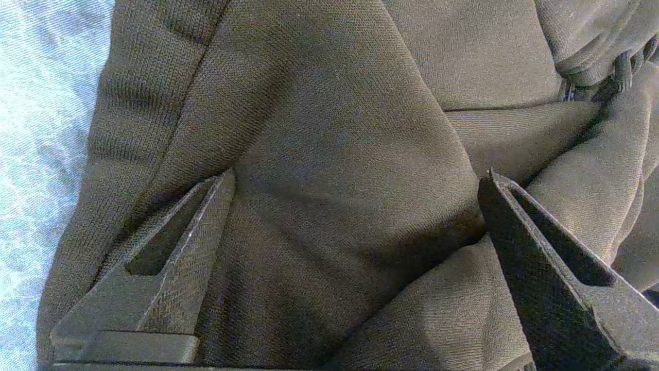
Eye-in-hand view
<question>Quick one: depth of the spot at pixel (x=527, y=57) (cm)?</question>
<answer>17.8 cm</answer>
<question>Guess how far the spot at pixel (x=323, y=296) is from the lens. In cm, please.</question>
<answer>13.3 cm</answer>
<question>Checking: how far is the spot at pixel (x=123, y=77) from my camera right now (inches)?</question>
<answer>3.8 in</answer>
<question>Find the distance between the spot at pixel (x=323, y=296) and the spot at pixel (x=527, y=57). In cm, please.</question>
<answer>16.3 cm</answer>
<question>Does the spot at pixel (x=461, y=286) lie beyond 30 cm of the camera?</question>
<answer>No</answer>
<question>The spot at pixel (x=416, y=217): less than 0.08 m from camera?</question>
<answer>No</answer>
